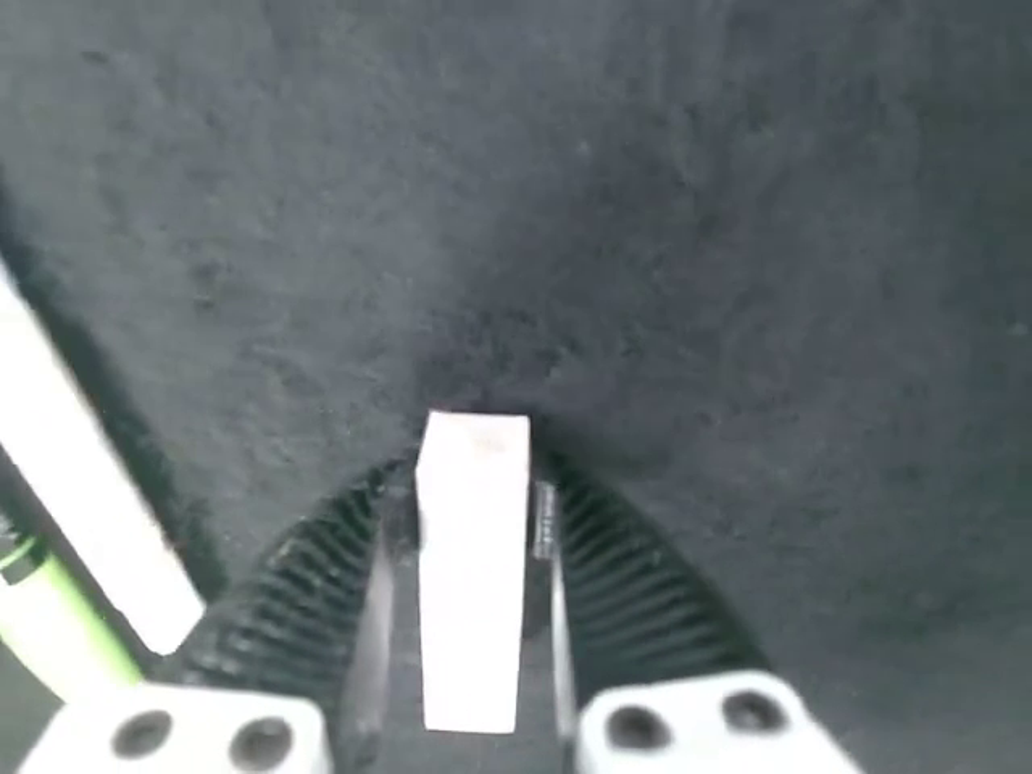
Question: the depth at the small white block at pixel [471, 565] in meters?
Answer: 0.121

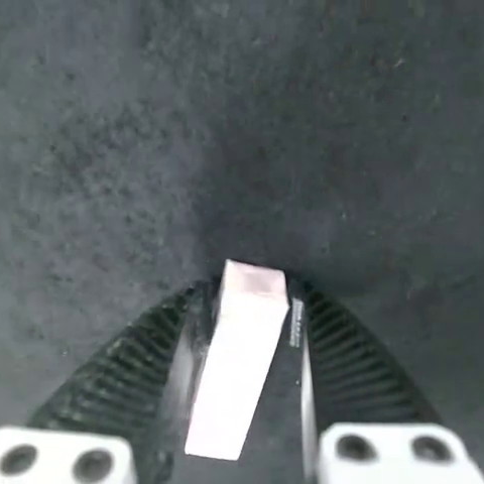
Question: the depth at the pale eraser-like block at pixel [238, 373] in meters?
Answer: 0.123

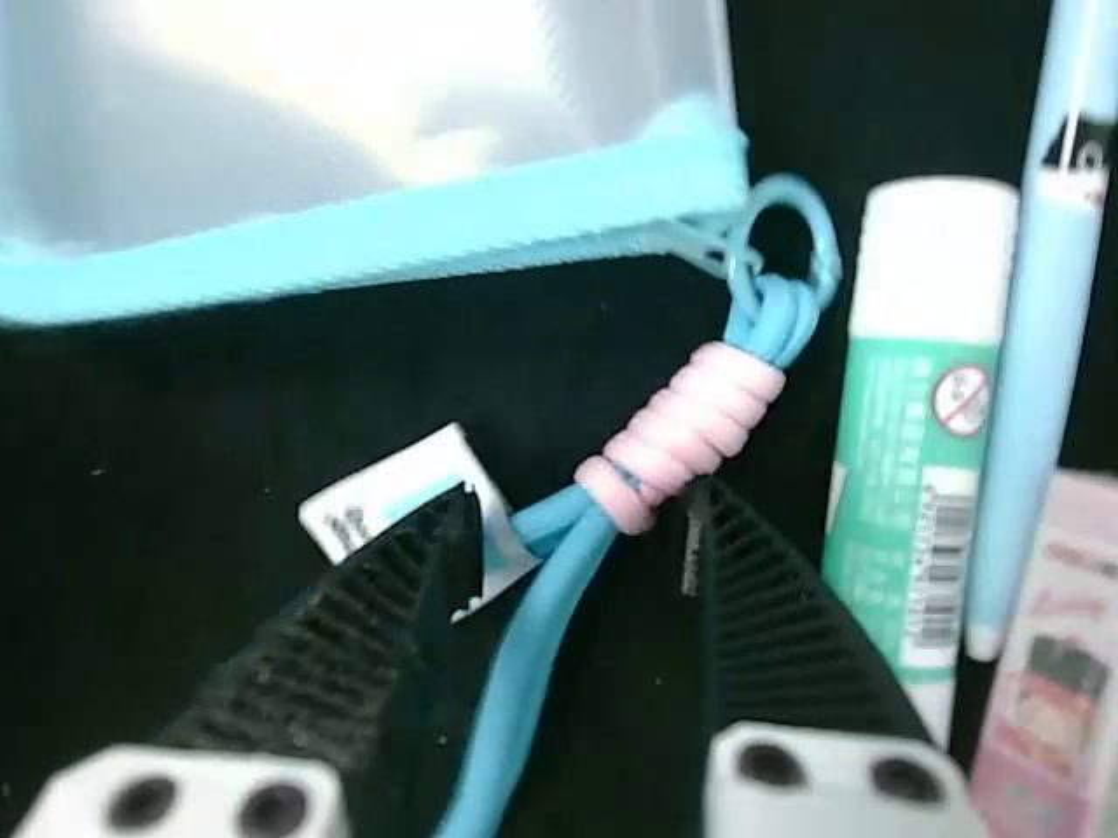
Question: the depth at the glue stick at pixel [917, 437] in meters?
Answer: 0.117

